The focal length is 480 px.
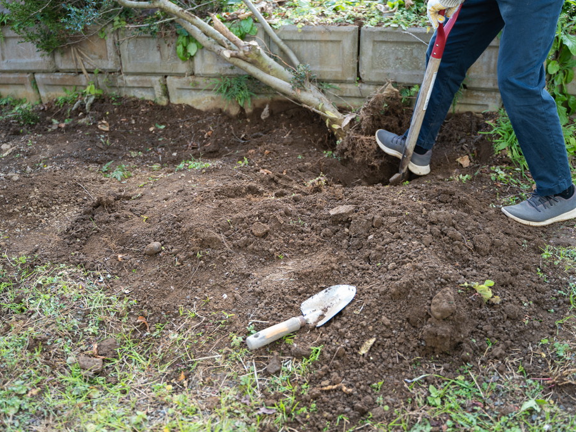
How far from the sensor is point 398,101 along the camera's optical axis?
11.7 ft

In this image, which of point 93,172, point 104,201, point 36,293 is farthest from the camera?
point 93,172

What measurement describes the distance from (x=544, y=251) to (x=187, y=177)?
7.66 ft

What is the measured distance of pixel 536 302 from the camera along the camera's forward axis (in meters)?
2.23

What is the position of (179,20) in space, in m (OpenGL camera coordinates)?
(-0.89, 1.61, -3.98)

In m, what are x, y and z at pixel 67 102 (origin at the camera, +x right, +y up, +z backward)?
(-2.11, 1.09, -4.67)

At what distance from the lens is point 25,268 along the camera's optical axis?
2.62 metres

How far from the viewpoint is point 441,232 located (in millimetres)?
2518

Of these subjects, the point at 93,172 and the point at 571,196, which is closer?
the point at 571,196

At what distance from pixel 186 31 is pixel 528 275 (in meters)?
3.24

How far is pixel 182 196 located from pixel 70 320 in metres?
1.07

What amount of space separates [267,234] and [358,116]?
136 centimetres

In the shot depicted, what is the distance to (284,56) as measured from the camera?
3916mm

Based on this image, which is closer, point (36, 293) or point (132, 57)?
point (36, 293)

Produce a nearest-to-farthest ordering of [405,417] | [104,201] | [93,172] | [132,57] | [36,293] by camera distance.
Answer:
[405,417] → [36,293] → [104,201] → [93,172] → [132,57]

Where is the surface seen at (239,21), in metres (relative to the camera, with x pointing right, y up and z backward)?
(-0.39, 1.58, -3.94)

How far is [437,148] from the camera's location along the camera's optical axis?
3472 mm

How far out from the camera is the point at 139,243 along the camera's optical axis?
2735 millimetres

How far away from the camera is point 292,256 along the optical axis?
2.60m

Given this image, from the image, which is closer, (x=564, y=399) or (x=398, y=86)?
(x=564, y=399)

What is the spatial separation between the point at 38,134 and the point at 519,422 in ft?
13.8

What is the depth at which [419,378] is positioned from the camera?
6.45 feet

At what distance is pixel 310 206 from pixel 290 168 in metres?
0.66
